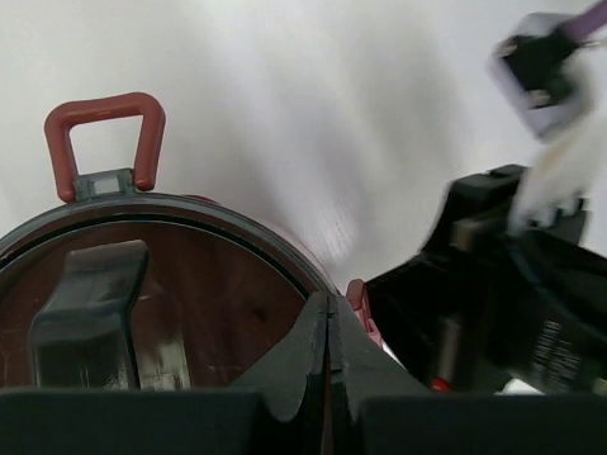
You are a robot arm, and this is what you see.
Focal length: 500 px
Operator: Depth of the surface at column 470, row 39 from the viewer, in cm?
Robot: 32.8
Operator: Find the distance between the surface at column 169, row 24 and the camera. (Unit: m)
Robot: 0.329
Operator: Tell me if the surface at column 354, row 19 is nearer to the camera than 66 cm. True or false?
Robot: True
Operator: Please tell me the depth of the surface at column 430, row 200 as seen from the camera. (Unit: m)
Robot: 0.330
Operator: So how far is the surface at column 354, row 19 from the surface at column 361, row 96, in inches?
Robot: 2.0
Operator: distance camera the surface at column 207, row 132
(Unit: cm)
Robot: 33.0
